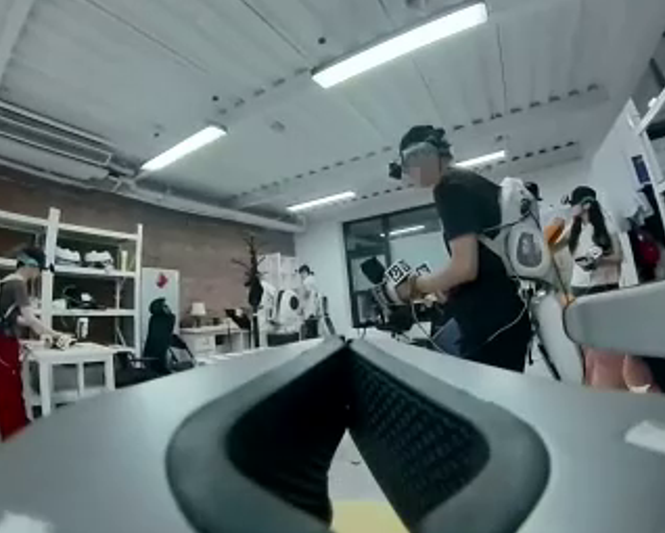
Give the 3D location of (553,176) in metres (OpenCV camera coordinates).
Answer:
(3.679, -1.322, 4.440)

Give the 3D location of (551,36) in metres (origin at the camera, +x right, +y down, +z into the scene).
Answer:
(1.838, -1.780, 1.808)

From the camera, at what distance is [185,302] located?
14.506ft

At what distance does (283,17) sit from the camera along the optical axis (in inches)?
63.16

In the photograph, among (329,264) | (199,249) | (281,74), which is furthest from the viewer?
(329,264)

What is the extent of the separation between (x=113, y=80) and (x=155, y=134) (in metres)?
0.943

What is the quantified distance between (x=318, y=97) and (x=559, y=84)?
2569mm

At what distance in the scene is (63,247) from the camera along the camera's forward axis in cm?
277.9

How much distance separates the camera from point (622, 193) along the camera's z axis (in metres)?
3.878

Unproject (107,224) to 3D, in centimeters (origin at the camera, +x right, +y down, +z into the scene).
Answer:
(-279.5, -39.5, 344.8)

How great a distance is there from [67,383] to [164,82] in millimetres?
3066

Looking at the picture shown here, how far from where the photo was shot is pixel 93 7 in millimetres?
1224

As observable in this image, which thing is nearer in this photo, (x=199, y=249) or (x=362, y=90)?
(x=362, y=90)

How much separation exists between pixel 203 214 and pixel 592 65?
5.362 metres

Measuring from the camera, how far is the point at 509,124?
321.5cm

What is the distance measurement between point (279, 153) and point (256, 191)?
4.627ft

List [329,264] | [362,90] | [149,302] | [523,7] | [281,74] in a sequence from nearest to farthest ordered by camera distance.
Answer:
1. [523,7]
2. [281,74]
3. [362,90]
4. [149,302]
5. [329,264]

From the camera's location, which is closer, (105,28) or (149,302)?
(105,28)

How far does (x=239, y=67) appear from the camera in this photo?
2.061 meters

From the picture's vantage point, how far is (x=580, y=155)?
4.185 metres

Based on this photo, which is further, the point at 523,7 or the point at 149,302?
the point at 149,302

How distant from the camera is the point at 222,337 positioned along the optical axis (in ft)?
15.130

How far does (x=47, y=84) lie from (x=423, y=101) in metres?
3.481
